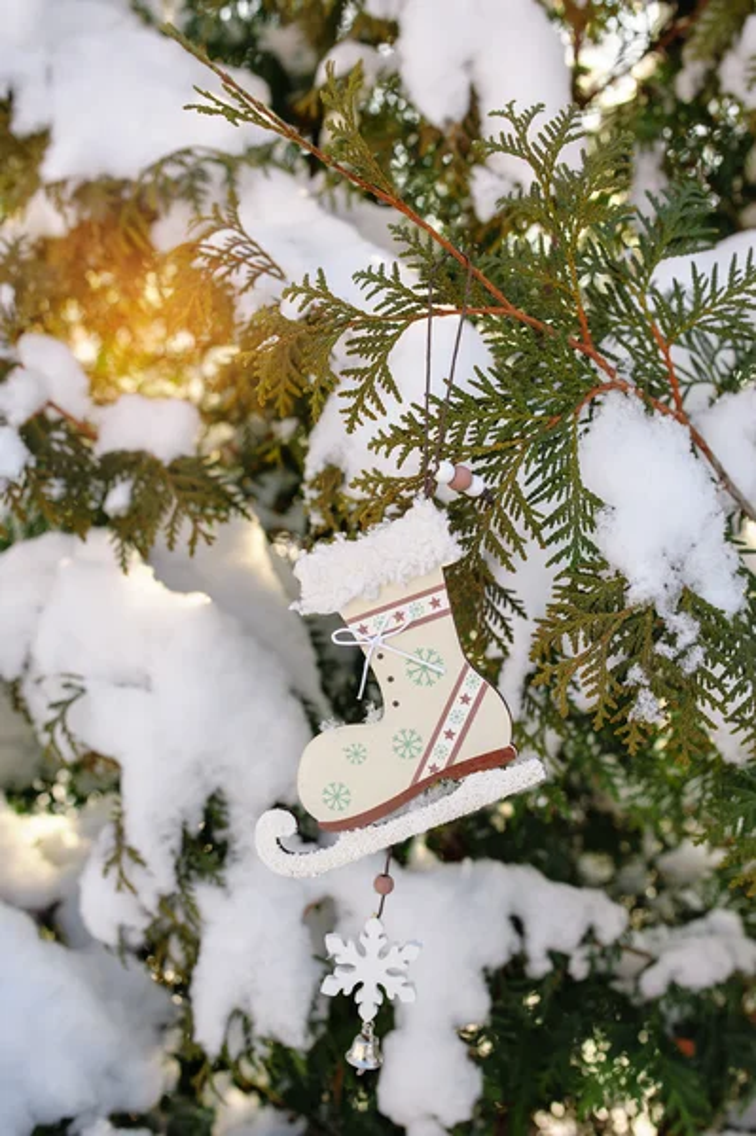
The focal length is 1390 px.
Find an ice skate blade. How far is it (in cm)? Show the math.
Location: (391, 826)
Opposite edges: (262, 860), (542, 777)
Size in pixels = sqrt((542 - 262)**2 + (860 - 777)**2) = 292 px
Real size ~ 9.1 cm
Depth = focal length * real size / size in pixels = 1390 * 9.1 / 292 = 43.3 cm
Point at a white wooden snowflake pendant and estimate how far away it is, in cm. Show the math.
Location: (370, 968)
Opposite edges: (336, 964), (406, 972)
Size in pixels = sqrt((406 - 336)**2 + (972 - 964)**2) = 70 px
Real size ~ 2.3 cm
Depth = focal length * real size / size in pixels = 1390 * 2.3 / 70 = 45.7 cm
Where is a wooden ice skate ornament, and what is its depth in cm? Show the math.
Location: (415, 720)
Opposite edges: (359, 1072), (467, 283)
Size in pixels = sqrt((467 - 359)**2 + (1072 - 283)**2) = 796 px
Real size ~ 24.6 cm
Depth = focal length * real size / size in pixels = 1390 * 24.6 / 796 = 43.0 cm
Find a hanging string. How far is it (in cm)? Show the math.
Location: (450, 383)
Opposite edges: (427, 497), (467, 256)
Size in pixels = sqrt((467 - 427)**2 + (497 - 256)**2) = 244 px
Real size ~ 7.7 cm
Depth = focal length * real size / size in pixels = 1390 * 7.7 / 244 = 43.9 cm
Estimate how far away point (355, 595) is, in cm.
42.4
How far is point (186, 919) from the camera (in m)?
0.618
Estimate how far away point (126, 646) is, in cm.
61.7
